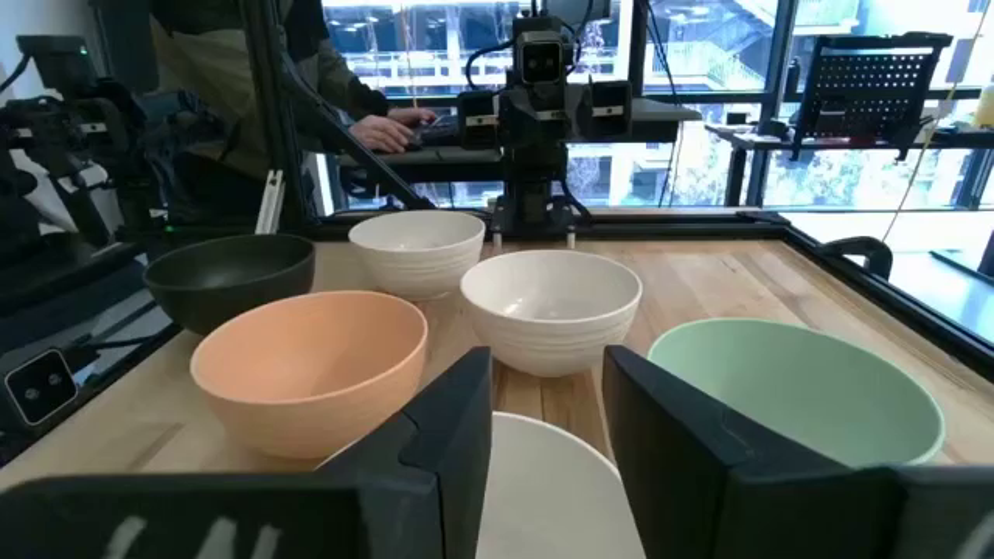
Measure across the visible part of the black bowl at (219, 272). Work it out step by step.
Real span ≈ 14.5 cm
Endpoints: (160, 305), (310, 243)
Apparent span = √((310 − 160)² + (305 − 243)²) = 162 px
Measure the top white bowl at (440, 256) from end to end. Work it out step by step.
Real span ≈ 12.5 cm
Endpoints: (359, 255), (479, 255)
Apparent span = 479 − 359 = 120 px
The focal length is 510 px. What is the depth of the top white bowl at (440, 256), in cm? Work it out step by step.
Distance from the camera = focal length × real span ÷ apparent span = 510 × 12.5 ÷ 120 = 53.1 cm
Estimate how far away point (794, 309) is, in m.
0.539
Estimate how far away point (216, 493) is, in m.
0.036
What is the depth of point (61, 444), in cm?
34.9
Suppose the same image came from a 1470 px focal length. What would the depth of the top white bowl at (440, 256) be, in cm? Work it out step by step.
Distance from the camera = focal length × real span ÷ apparent span = 1470 × 12.5 ÷ 120 = 153.1 cm
